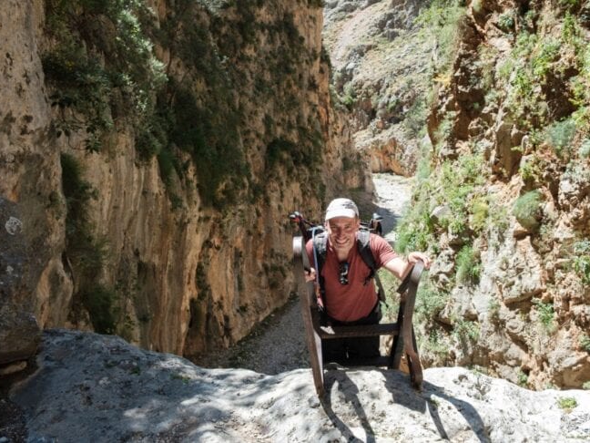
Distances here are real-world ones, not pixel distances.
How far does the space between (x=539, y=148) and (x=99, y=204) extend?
7.35 metres

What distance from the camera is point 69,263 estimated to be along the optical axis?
7.65 meters

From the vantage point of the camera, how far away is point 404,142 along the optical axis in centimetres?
4804

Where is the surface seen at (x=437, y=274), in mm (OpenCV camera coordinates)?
(2825, 1056, 10034)

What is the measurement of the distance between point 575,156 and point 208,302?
13.2m

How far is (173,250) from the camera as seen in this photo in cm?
1432

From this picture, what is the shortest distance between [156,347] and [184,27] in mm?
10226

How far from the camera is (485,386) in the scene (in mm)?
4064

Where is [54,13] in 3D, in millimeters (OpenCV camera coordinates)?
(-3876, -3348, 8155)

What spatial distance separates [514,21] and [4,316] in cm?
944

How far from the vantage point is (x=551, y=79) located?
25.8 feet

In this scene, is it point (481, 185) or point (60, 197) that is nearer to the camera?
point (60, 197)

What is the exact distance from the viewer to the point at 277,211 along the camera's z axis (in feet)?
81.7

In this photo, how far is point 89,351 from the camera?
5.02 meters

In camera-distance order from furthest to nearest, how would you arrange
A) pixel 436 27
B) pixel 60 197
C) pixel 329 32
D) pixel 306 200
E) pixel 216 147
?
pixel 329 32
pixel 306 200
pixel 216 147
pixel 436 27
pixel 60 197

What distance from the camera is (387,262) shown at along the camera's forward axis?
3.52 m

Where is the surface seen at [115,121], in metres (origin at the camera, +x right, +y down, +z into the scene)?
(-3.37, -1.87, 9.49)

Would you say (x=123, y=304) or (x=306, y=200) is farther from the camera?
(x=306, y=200)

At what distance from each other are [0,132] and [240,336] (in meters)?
15.5

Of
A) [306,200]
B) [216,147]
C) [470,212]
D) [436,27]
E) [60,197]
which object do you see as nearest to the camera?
[60,197]

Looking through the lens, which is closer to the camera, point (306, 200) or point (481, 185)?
point (481, 185)

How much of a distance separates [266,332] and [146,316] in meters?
10.0

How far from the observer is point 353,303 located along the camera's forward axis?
385 centimetres
